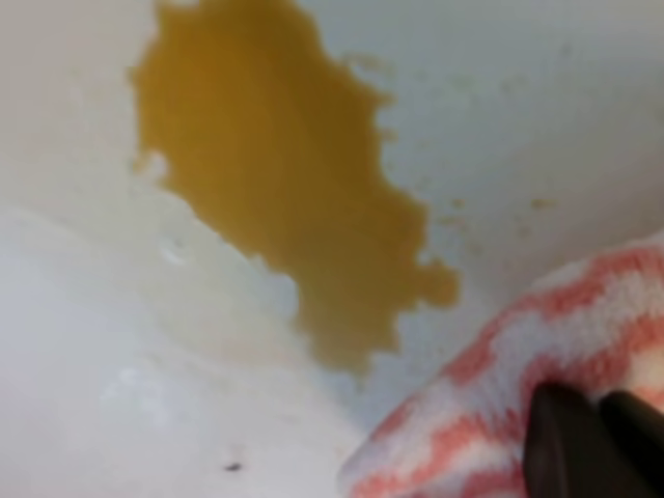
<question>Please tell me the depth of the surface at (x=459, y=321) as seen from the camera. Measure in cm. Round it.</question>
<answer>18 centimetres</answer>
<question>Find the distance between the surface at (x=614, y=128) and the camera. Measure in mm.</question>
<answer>160 millimetres</answer>
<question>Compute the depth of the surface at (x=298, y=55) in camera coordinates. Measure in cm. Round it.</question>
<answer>17 centimetres</answer>
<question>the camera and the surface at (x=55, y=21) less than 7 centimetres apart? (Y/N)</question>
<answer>N</answer>
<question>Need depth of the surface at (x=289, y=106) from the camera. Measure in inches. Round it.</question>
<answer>7 inches</answer>
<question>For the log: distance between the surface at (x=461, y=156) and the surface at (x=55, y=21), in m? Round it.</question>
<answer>0.12 metres</answer>
